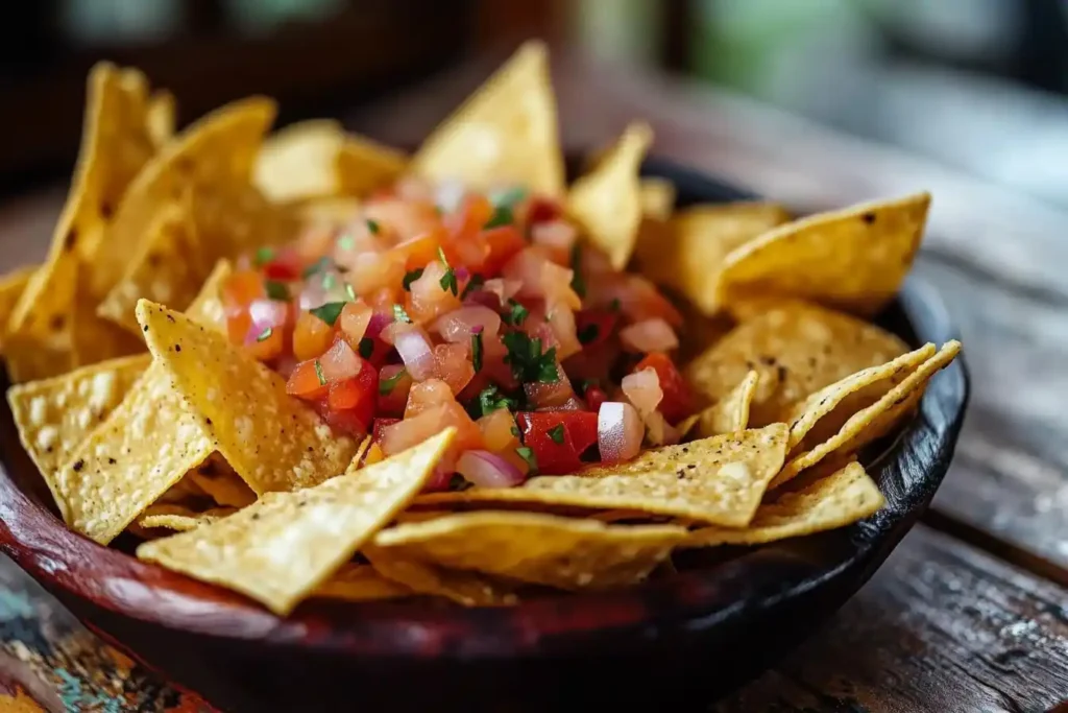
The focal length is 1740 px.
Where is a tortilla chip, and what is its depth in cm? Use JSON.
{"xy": [660, 481], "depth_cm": 29.4}
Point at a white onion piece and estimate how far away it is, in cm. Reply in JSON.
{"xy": [468, 323], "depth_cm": 32.4}
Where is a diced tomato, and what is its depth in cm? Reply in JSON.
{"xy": [558, 438], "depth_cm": 31.1}
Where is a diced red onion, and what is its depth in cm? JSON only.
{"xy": [488, 470], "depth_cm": 30.0}
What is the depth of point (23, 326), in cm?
35.7
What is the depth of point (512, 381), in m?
0.325
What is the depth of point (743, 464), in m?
0.295
